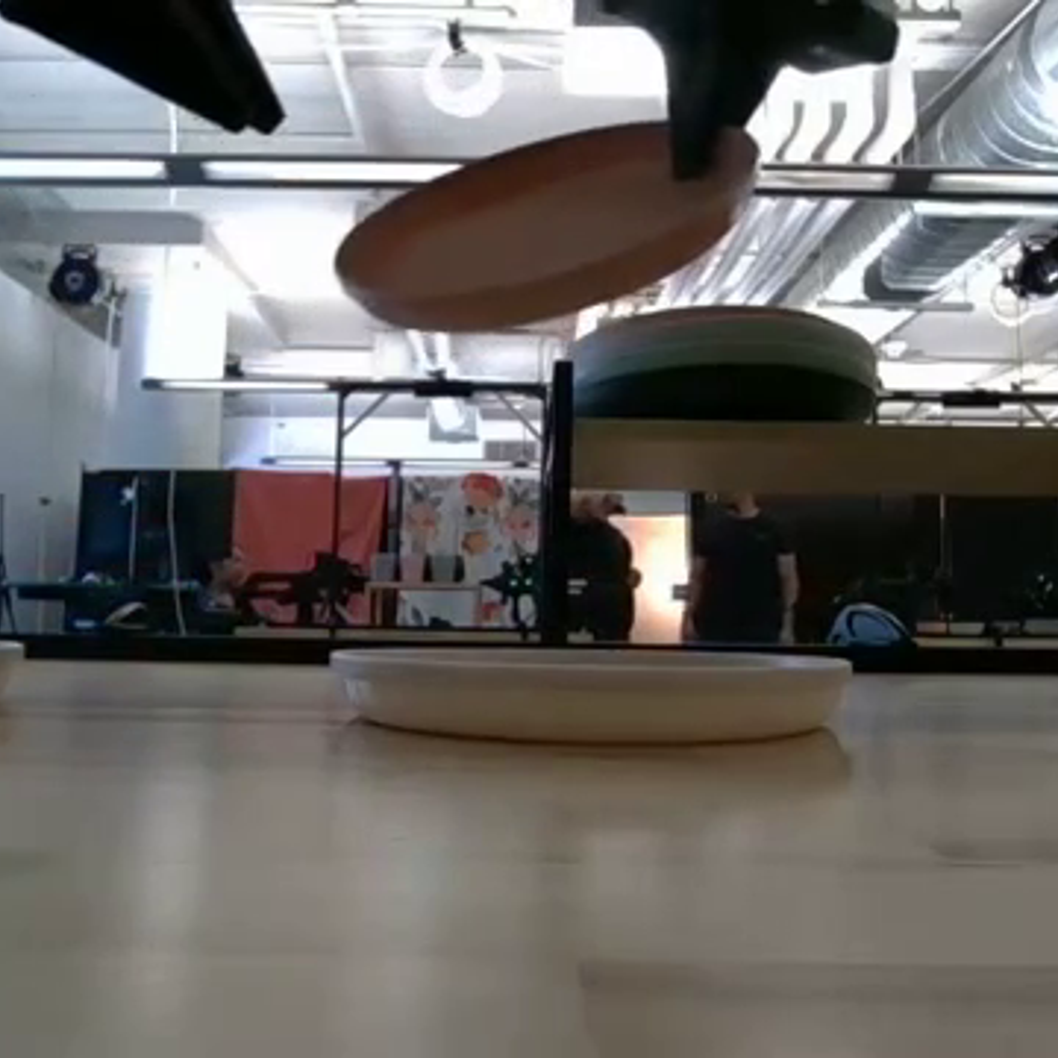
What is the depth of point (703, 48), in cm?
43.2
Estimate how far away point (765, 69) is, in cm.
43.4
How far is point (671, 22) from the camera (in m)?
0.44
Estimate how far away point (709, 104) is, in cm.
43.1
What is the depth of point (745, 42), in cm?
42.2
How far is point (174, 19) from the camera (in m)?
0.32
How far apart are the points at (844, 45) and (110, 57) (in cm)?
35.2
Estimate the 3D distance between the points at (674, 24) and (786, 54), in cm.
5.2
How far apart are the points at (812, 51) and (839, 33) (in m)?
0.03
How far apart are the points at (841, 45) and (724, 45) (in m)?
0.10
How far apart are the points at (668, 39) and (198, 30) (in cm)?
22.3
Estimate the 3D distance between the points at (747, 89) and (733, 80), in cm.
1.0
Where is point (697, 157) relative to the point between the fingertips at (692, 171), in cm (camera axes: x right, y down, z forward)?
0.1, -0.3, -1.0
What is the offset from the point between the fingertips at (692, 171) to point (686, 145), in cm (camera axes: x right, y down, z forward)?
-0.4, -1.0, -0.6
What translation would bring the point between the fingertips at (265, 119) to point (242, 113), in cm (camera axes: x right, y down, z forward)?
-0.4, 0.5, -1.5
